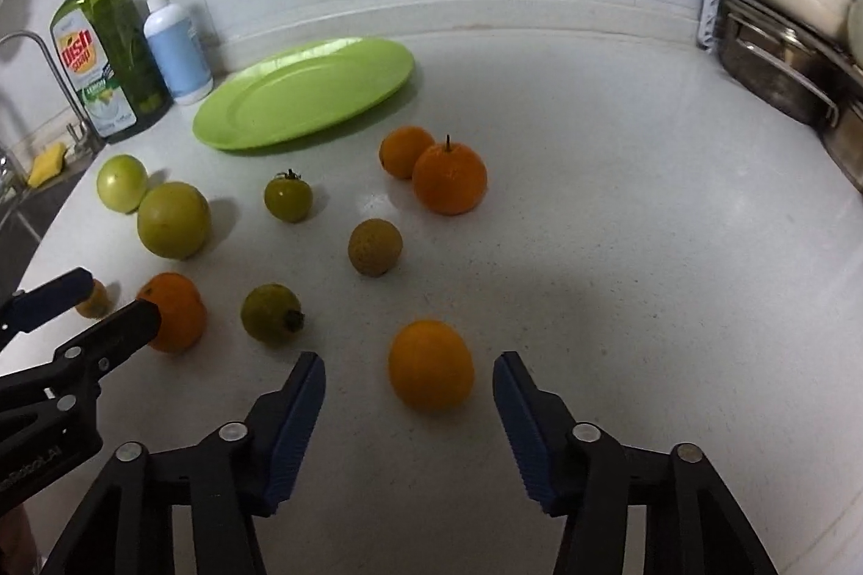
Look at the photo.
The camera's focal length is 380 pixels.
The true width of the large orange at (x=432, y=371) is 3.1 centimeters.
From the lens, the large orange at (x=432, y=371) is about 12.8 centimeters away.
